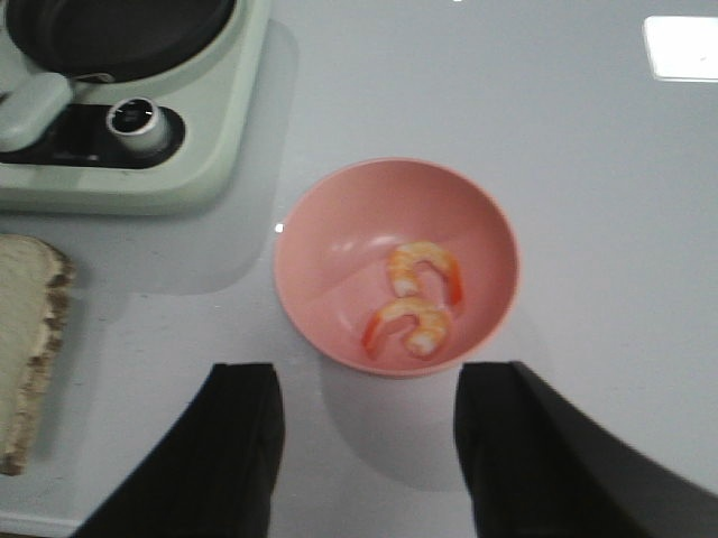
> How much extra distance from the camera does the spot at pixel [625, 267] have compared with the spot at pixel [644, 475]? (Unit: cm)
Approximately 27.5cm
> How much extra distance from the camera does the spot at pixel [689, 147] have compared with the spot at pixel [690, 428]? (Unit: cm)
Approximately 9.1cm
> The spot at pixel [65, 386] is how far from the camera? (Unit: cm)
Approximately 34.5cm
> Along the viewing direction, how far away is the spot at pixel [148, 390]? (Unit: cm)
Approximately 33.9cm
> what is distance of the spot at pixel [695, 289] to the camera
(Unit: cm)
Approximately 34.1cm
